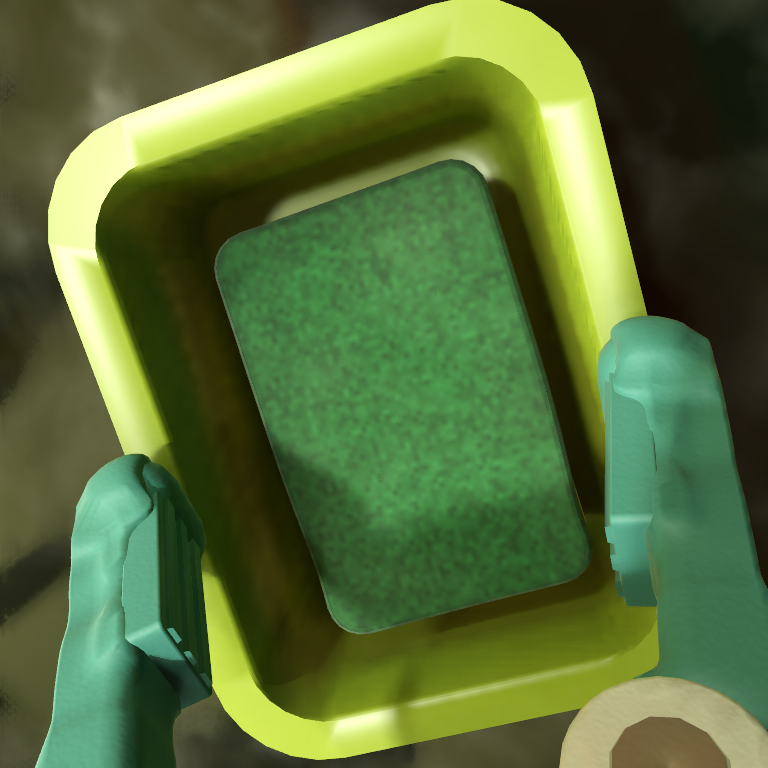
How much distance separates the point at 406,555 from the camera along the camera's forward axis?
0.150 meters

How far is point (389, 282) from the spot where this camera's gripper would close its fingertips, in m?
0.038

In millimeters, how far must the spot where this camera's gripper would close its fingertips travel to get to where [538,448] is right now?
38

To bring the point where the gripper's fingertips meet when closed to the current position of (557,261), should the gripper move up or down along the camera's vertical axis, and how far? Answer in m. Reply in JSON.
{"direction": "up", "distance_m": 0.034}

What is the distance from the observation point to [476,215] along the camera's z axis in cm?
14.2

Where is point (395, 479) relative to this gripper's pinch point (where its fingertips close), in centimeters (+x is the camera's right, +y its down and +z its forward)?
(0.2, 1.0, 2.6)

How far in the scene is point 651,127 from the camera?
170 millimetres

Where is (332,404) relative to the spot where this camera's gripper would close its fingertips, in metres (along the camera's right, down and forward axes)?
(-0.011, -0.005, 0.027)

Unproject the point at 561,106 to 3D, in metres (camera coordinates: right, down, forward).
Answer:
(0.029, -0.045, 0.115)

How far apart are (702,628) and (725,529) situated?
1.3 centimetres

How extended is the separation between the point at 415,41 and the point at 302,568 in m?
0.128

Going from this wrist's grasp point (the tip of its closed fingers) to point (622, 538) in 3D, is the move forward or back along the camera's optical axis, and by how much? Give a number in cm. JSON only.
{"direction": "back", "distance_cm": 3.9}

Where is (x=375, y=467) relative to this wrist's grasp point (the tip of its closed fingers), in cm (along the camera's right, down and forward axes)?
(-0.2, 0.8, 2.6)

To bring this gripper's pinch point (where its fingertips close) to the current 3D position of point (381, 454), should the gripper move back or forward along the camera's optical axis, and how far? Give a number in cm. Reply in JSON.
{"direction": "forward", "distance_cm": 2.6}

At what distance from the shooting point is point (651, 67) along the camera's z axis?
6.60 inches

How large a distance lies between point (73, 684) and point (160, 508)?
0.100ft

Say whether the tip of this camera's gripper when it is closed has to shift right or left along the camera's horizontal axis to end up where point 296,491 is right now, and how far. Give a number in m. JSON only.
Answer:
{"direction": "left", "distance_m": 0.019}

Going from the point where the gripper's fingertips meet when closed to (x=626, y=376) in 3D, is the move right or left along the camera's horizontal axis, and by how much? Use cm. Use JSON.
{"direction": "right", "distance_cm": 3.4}

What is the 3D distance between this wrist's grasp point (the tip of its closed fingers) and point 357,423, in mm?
27

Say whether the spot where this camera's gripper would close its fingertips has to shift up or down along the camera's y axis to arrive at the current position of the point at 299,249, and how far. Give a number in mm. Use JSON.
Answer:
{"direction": "up", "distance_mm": 37}
